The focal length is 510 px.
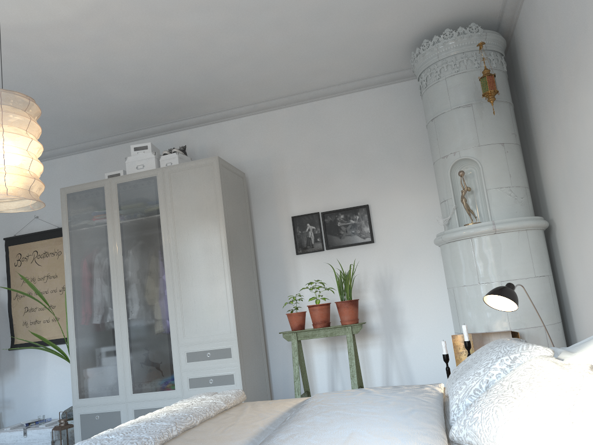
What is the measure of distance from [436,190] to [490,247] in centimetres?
100

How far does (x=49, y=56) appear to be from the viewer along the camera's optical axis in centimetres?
347

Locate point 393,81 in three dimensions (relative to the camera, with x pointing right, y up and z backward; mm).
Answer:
(838, 1300, -4437)

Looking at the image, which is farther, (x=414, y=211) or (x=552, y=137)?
(x=414, y=211)

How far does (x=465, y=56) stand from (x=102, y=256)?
5452mm

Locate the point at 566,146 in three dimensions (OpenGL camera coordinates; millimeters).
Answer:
(1578, 497, -3005)

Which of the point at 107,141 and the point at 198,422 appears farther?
the point at 107,141

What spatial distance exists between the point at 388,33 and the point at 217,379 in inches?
111

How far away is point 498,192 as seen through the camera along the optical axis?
3.46 metres

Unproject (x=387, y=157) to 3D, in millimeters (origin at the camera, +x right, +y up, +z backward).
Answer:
(776, 634, -4399)

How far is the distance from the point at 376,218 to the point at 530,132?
135 cm

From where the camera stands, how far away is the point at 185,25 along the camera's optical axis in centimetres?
331

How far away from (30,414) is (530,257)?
4.70 m

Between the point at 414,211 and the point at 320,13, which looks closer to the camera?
the point at 320,13

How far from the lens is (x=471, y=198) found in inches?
143

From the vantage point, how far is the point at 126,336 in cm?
400

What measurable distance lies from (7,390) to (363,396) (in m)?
4.65

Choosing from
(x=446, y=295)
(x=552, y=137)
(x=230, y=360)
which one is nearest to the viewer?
(x=552, y=137)

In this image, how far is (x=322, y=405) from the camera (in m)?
1.70

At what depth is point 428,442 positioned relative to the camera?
1.23 meters

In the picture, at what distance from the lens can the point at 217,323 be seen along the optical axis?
12.6 feet

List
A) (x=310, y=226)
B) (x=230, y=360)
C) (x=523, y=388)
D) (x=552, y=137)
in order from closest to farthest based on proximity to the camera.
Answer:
(x=523, y=388), (x=552, y=137), (x=230, y=360), (x=310, y=226)

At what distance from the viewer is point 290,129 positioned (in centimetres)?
465
